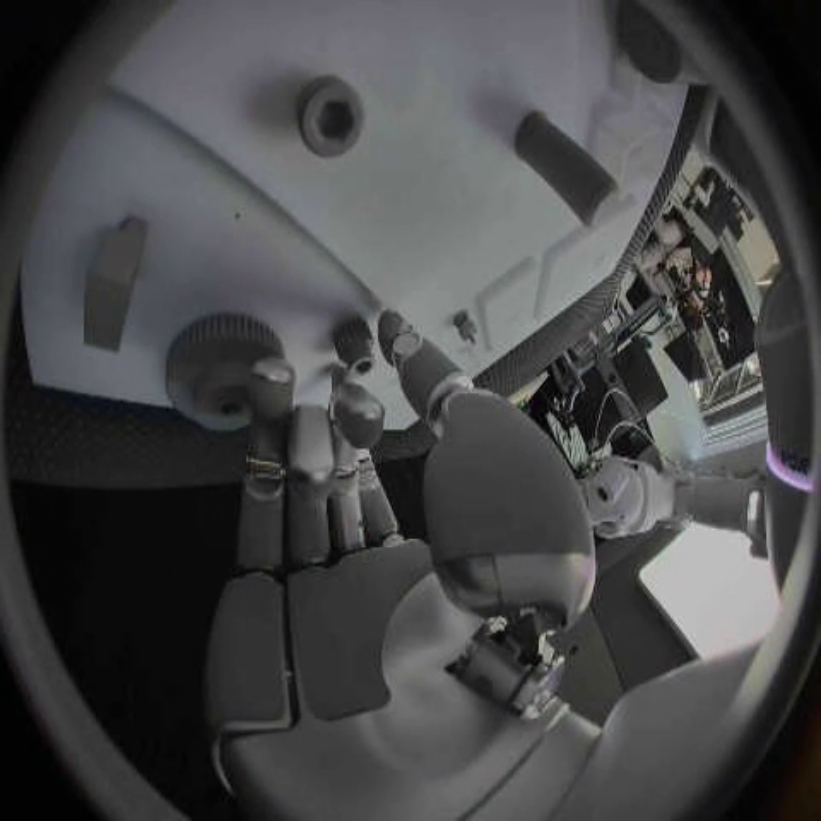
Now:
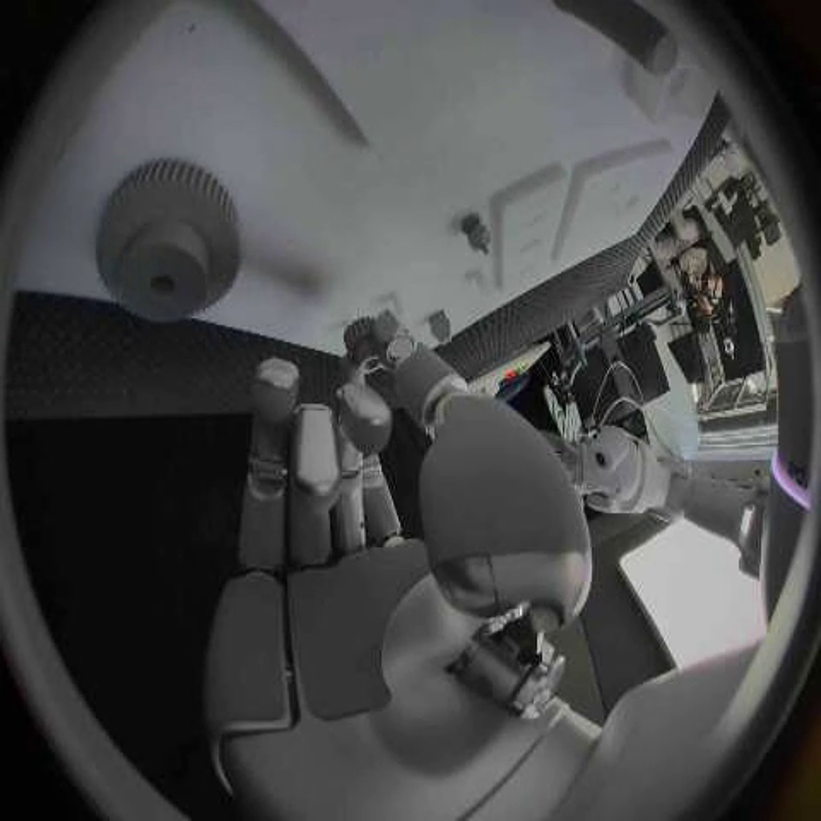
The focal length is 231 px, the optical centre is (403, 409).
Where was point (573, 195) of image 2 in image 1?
[546, 274]
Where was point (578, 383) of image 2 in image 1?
[579, 409]
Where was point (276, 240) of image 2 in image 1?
[311, 359]
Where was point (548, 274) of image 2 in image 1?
[532, 330]
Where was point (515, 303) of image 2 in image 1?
[506, 357]
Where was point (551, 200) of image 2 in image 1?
[526, 285]
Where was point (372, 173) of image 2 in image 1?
[382, 307]
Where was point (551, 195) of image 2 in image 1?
[526, 282]
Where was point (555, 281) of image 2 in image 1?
[540, 331]
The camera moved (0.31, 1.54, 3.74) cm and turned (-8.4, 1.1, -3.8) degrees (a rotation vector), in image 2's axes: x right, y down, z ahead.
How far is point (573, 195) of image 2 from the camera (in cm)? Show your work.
Same point in image 1: (546, 274)
Lens distortion: too large to triangulate
Depth by eye ≈ 10.8 cm
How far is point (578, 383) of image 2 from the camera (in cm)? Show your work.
Same point in image 1: (579, 409)
Lens distortion: too large to triangulate
Depth by eye ≈ 110.5 cm
